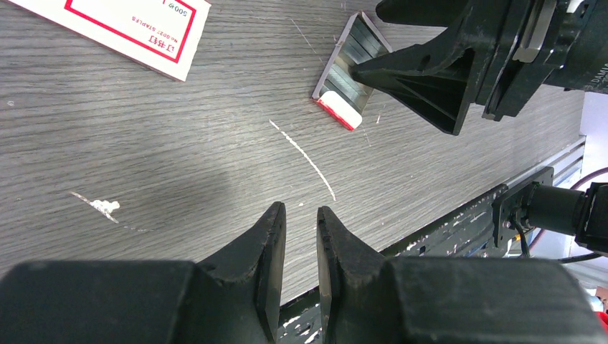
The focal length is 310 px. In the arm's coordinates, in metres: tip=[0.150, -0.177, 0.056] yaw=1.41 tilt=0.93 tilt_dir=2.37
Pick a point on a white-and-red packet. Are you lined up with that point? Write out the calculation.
White-and-red packet: at (150, 29)
Spot straight below the gripper: (251, 193)
Offset right in the image ≈ -0.054 m
Offset up in the image ≈ 0.081 m
Image right, in the arm's axes = (cos(yaw), sin(yaw)) = (cos(1.41), sin(1.41)) = (0.160, 0.987)
Image up, in the arm's axes = (-sin(yaw), cos(yaw)) = (-0.987, 0.160)
Move = offset right × image right + offset up × image up = -0.054 × (0.160, 0.987) + 0.081 × (-0.987, 0.160) = (-0.089, -0.040) m
New position = tip + move = (0.150, -0.177) + (-0.089, -0.040) = (0.061, -0.217) m
Distance to move = √((-0.089)² + (-0.040)²) = 0.098 m
Lined up (within 0.02 m)? 0.098 ≥ 0.02, so no
